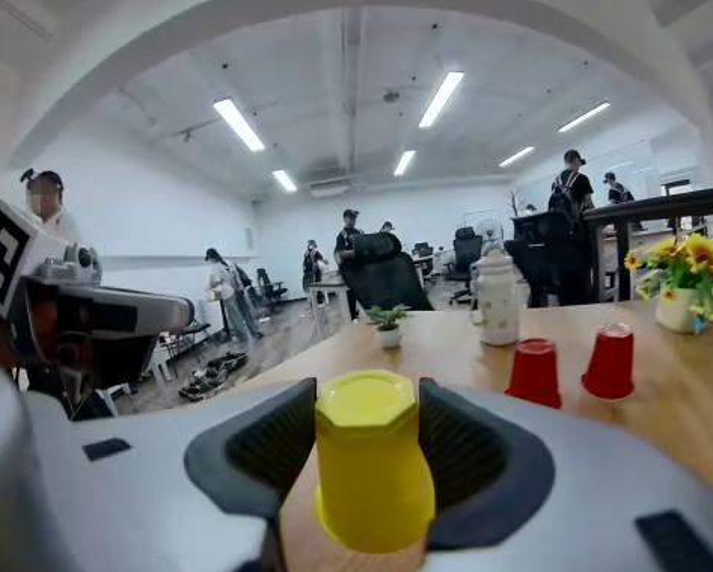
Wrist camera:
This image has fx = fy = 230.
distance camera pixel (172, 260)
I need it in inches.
Pixel (172, 260) sits about 118.1 inches away.
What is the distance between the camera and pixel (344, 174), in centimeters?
527.4 centimeters from the camera.
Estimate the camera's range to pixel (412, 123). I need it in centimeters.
That's 385.0 centimeters.
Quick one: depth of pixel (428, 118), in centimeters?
270.1 centimeters.
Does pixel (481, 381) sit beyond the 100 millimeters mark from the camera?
yes
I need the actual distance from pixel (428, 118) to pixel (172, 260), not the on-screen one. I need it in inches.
They're about 173.0 inches apart.
